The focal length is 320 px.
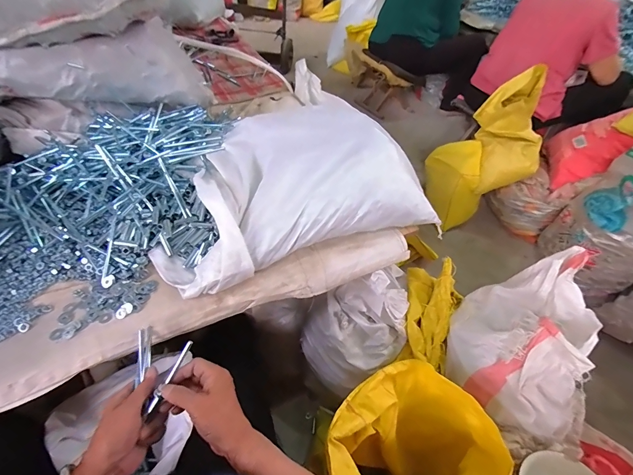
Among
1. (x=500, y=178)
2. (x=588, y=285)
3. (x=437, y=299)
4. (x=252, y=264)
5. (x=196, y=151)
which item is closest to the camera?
(x=252, y=264)

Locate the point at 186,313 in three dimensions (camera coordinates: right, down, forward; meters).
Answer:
(-0.220, 0.129, 0.538)

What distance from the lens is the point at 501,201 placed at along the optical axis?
4.572 ft

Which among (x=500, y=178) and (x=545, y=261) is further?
(x=500, y=178)

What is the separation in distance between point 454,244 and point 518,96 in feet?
2.21

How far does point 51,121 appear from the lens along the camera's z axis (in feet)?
2.14

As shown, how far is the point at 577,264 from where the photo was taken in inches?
25.88

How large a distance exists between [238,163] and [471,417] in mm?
670

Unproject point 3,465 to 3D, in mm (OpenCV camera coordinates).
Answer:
(-629, 459, 638)

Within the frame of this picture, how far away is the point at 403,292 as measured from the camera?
2.542 feet

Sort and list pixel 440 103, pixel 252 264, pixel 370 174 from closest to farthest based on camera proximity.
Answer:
pixel 252 264
pixel 370 174
pixel 440 103

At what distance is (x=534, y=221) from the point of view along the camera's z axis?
133.5 cm

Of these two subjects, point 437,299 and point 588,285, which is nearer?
point 437,299

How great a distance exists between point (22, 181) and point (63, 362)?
36.4 centimetres

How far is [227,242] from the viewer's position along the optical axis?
54.2 cm

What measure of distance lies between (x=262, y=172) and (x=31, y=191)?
1.426 ft

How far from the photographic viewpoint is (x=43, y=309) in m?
0.52

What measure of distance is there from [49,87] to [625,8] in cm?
253.2

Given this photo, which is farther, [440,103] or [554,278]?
[440,103]

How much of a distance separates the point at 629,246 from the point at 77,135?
157.4 centimetres

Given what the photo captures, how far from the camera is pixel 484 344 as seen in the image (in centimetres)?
66.0

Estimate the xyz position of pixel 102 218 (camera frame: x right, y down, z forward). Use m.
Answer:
(-0.410, -0.036, 0.608)

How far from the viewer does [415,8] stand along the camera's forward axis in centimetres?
172.3
